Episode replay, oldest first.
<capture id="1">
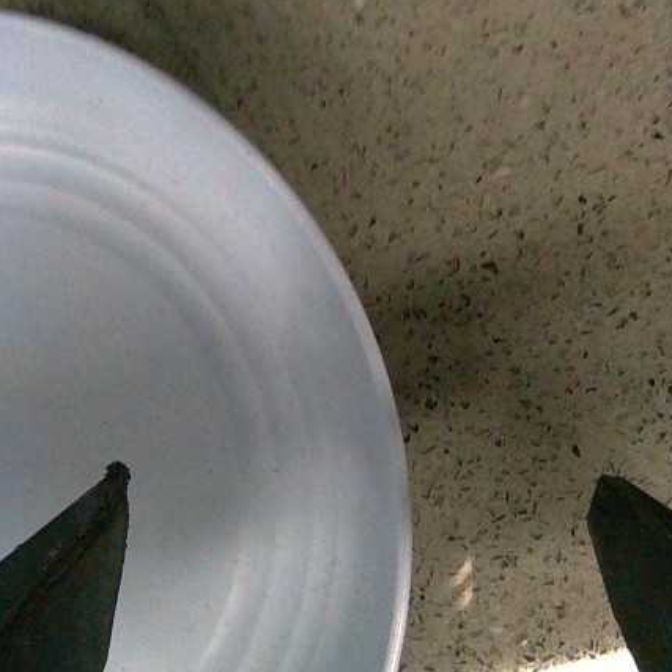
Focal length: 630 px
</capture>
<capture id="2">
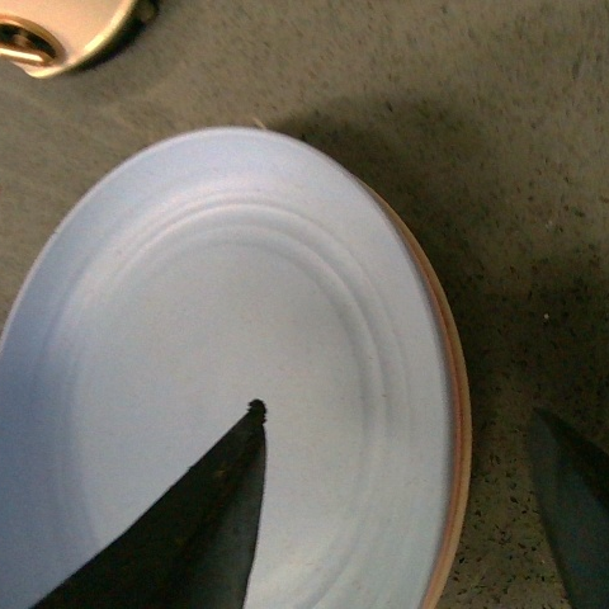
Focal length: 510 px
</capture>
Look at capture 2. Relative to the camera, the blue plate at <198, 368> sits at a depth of 210 mm.
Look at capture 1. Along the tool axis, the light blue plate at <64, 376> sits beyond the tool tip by 53 mm.
